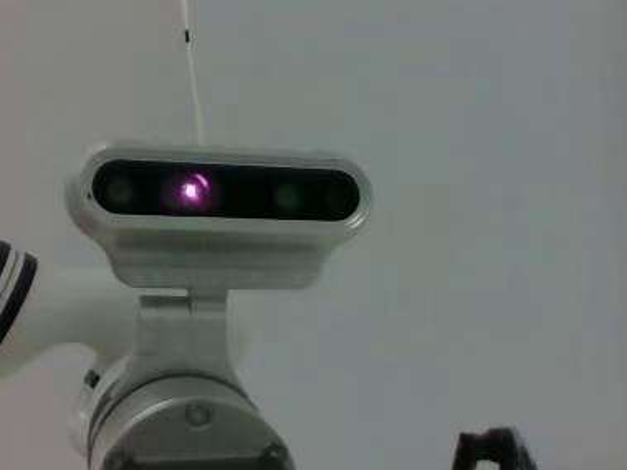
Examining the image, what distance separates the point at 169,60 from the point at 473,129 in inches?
9.57

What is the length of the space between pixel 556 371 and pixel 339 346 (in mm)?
191

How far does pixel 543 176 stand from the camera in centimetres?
81.4

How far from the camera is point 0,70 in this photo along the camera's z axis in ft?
2.370

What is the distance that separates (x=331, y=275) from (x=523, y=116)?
202 mm

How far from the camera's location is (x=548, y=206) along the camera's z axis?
817 mm

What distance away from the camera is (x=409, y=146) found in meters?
0.788

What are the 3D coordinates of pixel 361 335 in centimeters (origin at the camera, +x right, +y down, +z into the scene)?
(3.8, 8.0, 79.4)

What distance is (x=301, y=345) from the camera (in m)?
0.784

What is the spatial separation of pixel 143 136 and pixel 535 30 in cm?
31.9

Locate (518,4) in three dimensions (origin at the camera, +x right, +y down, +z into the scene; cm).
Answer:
(16.2, -18.2, 79.5)

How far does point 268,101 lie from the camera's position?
0.761 metres

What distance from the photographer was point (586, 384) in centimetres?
84.2

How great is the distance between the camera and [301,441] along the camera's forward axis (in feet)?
2.596

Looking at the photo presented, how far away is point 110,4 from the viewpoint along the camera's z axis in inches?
28.86

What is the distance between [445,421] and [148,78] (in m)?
0.360

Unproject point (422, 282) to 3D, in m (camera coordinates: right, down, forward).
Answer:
(0.088, 0.038, 0.801)

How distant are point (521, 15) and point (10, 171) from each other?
40.7cm
